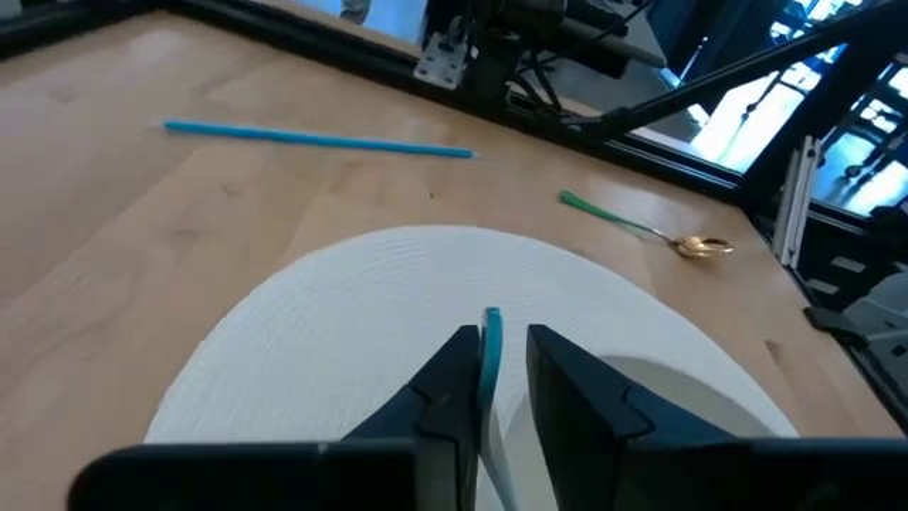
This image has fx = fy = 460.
in this photo, which way does the blue straw-like stick at x=187, y=127 have to slide to end up at the spoon at x=691, y=246: right or left?
Right
Please indicate whether the robot's gripper is to the left or right of the green handle at x=569, y=198 in the image.
Left
Should the gripper be moved down or up in the picture so that it moves toward the blue straw-like stick at x=187, y=127?
Up
Which direction on screen, down or up, brings the spoon at x=691, y=246 to the blue straw-like stick at x=187, y=127?
Up
